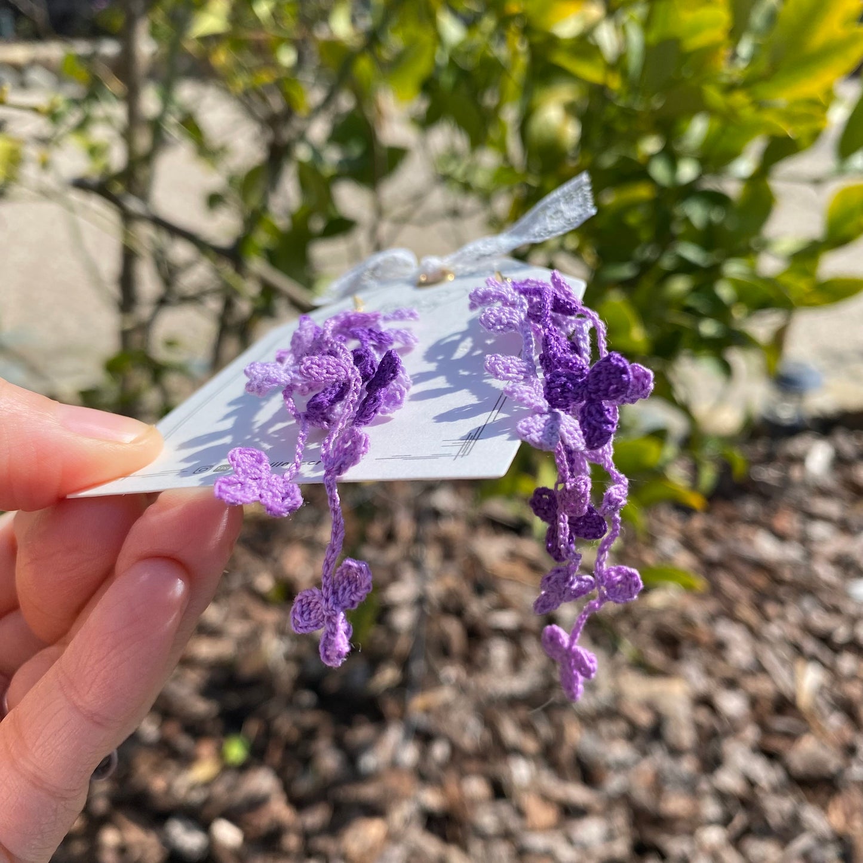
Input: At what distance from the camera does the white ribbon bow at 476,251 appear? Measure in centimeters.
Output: 22.7 centimeters
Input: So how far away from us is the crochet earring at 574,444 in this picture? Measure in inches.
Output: 7.1 inches
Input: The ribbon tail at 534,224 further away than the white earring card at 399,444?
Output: Yes
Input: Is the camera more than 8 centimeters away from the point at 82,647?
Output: Yes
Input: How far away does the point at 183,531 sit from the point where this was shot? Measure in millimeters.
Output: 207 millimeters
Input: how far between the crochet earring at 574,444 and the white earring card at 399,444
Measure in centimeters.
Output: 2.8 centimeters
